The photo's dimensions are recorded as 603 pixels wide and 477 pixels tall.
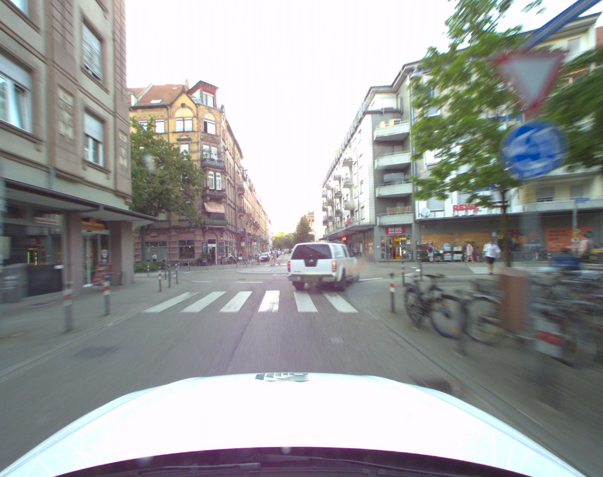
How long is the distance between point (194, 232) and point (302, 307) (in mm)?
30945

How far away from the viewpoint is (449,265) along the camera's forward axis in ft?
78.0

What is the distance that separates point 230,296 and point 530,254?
85.4 feet

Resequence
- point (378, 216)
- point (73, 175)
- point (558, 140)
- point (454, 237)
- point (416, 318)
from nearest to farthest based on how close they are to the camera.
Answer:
point (558, 140) < point (416, 318) < point (73, 175) < point (454, 237) < point (378, 216)

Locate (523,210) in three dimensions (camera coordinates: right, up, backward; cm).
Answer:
(1744, 213, -2732)

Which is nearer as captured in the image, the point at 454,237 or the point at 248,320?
the point at 248,320

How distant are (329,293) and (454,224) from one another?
2170cm

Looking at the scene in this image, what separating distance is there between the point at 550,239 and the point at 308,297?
81.8 ft

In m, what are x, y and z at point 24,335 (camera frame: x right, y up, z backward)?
(-5.07, -1.73, -5.46)

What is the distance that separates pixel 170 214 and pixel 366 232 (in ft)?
73.3

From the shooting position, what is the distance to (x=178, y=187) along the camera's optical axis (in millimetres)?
32847

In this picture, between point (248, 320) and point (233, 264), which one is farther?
point (233, 264)

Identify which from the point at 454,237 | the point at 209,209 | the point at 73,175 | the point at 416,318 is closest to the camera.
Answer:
the point at 416,318

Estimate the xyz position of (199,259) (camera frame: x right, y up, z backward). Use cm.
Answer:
(-1151, -236, -3508)

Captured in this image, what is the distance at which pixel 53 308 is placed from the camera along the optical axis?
823 cm

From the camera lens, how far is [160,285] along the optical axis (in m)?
14.2

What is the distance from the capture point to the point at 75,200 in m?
9.54

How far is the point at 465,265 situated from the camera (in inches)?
915

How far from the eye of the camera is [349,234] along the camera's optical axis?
148ft

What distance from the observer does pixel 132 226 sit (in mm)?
15256

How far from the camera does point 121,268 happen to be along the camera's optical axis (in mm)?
14128

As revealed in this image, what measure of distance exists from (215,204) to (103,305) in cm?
2993

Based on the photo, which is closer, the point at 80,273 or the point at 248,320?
the point at 248,320
